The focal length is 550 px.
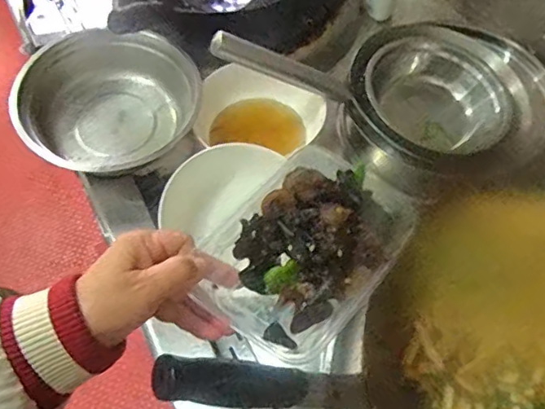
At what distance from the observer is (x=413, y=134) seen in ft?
2.867

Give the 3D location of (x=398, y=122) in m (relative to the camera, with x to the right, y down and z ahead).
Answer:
(0.197, -0.129, 0.871)

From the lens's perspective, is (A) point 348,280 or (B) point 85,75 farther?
(B) point 85,75

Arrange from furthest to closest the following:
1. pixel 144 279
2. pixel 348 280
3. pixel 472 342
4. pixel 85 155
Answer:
1. pixel 85 155
2. pixel 472 342
3. pixel 348 280
4. pixel 144 279

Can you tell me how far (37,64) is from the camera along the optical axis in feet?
2.656

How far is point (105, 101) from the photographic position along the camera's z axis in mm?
856

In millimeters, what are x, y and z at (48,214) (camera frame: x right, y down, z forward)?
(-725, 33, 1724)

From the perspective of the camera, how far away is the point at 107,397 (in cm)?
136.2

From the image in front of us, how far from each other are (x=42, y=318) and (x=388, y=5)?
85.5 centimetres

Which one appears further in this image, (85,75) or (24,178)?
(24,178)

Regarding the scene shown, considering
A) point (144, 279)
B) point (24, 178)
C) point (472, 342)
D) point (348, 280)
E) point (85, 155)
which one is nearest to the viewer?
point (144, 279)

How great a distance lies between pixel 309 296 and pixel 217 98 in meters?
0.491

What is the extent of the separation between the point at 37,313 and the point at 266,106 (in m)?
0.567

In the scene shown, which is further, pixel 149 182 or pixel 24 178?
pixel 24 178

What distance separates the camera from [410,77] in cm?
85.6

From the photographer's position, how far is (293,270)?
0.411 meters

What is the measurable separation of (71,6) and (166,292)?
872 millimetres

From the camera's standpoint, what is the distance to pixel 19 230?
1.744 meters

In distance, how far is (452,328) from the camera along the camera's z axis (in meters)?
0.594

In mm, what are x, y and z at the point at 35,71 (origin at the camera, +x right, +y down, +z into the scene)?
(-357, -201, 802)

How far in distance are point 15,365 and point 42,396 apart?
0.029m

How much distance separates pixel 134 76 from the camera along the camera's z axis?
2.815 feet

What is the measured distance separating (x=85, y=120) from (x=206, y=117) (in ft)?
0.626
